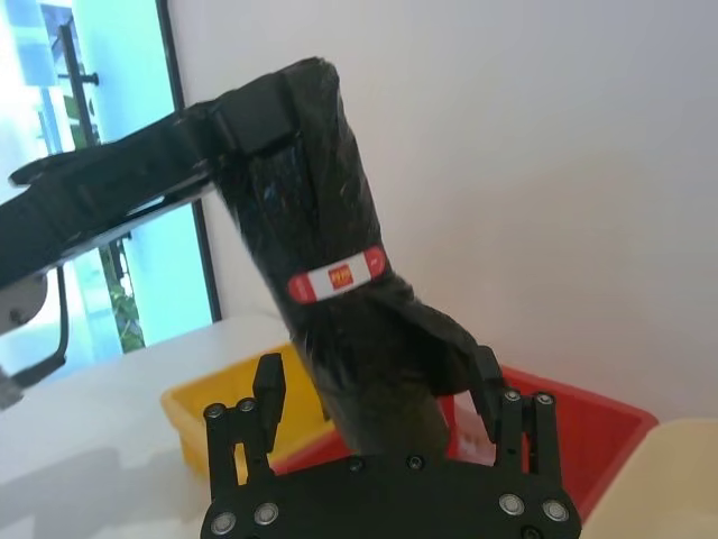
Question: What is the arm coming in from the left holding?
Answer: A black plastic roll

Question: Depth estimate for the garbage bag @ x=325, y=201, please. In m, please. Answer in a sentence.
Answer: The z-distance from the camera to the garbage bag @ x=325, y=201 is 0.148m.

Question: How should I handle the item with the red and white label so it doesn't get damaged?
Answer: Hold it gently but securely around its body, so the thin plastic doesn't snag or tear.

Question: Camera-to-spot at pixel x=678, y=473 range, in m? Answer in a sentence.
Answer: The depth of the spot at pixel x=678, y=473 is 0.300m.

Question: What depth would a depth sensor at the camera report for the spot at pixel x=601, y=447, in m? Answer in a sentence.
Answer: In this image, the depth of the spot at pixel x=601, y=447 is roughly 0.339m.

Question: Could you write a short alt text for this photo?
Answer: A robot arm holds a roll of black plastic above yellow and red bins on a white table.

